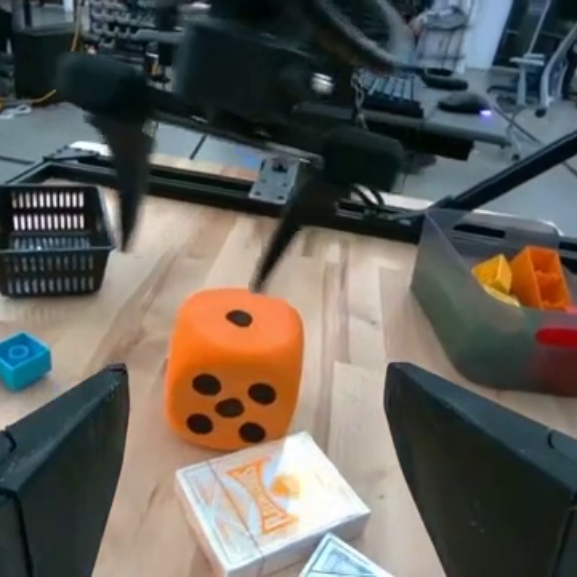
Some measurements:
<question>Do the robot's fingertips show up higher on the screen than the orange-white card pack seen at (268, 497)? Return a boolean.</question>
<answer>True.</answer>
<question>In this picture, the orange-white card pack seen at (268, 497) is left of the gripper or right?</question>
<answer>Easy: right.</answer>
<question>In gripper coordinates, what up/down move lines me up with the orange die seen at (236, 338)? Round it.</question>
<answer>The gripper's vertical error to the orange die seen at (236, 338), expressed in its own frame, is 7 centimeters down.</answer>
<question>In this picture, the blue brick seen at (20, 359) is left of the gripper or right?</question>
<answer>Easy: left.</answer>
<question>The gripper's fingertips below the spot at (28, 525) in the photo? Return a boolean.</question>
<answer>False.</answer>
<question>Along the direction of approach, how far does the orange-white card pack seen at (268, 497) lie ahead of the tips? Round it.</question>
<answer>Something like 14 centimeters.</answer>
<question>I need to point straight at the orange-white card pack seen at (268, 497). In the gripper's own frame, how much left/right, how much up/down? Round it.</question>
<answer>You'd move 2 centimeters to the right and 15 centimeters down.</answer>
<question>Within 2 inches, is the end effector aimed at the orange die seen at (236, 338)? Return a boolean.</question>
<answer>false</answer>
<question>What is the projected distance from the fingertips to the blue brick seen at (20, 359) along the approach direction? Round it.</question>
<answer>About 23 centimeters along the axis.</answer>
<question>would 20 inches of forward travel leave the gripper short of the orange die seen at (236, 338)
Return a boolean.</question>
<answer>false</answer>
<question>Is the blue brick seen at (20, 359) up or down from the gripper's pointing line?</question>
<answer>For pointing at the blue brick seen at (20, 359), the required vertical shift in the gripper's frame is down.</answer>
